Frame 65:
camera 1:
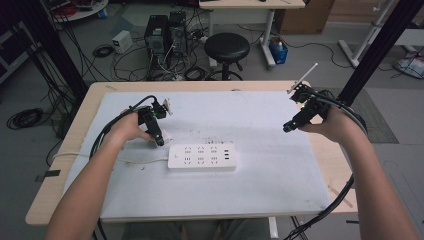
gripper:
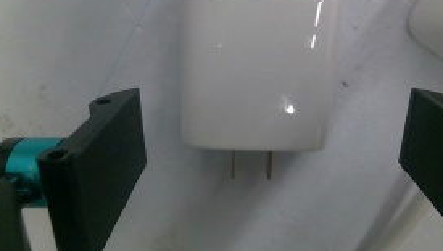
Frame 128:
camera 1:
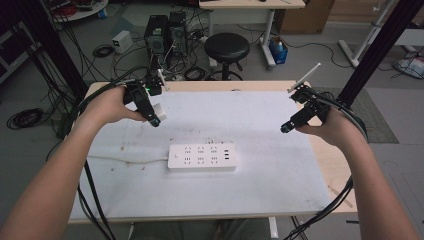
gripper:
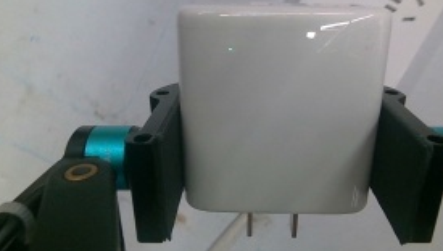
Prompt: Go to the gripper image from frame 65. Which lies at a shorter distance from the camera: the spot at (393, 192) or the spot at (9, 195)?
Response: the spot at (9, 195)

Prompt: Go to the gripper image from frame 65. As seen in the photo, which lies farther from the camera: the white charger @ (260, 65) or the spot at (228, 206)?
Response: the spot at (228, 206)

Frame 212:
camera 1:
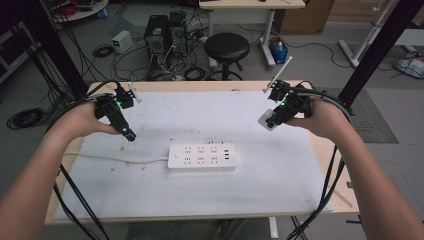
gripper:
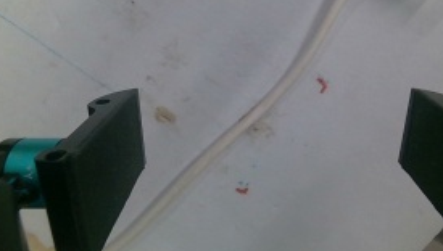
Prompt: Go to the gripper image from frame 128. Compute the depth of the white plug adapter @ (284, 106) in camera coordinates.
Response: 9 cm

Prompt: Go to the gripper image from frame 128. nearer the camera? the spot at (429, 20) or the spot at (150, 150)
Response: the spot at (150, 150)

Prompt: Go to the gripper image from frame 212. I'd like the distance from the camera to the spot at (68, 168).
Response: 7 cm

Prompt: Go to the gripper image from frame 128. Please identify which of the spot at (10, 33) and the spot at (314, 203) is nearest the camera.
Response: the spot at (314, 203)

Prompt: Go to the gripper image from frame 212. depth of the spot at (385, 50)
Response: 23 cm

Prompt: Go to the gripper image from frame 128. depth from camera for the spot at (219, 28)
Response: 8 cm

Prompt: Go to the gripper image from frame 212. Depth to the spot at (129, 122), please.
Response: 10 cm

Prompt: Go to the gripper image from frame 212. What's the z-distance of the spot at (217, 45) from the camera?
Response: 24 cm

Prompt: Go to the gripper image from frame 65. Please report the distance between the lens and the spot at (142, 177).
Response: 14 cm

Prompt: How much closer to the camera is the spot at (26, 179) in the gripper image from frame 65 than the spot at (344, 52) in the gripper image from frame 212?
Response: 15 cm

